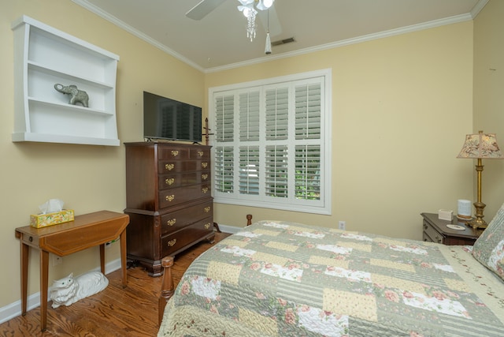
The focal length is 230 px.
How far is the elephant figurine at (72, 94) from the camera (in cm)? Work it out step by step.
Edges: (54, 88), (88, 95)
True span ≈ 30.8 cm
Span in pixels = √((88 - 54)² + (95 - 88)²) = 35 px
Depth = focal length · true span / span in pixels = 230 · 30.8 / 35 = 202.4 cm
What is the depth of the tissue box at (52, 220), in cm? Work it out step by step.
Edges: (30, 222), (74, 215)
True span ≈ 36.4 cm
Span in pixels = √((74 - 30)² + (222 - 215)²) = 45 px
Depth = focal length · true span / span in pixels = 230 · 36.4 / 45 = 186.0 cm
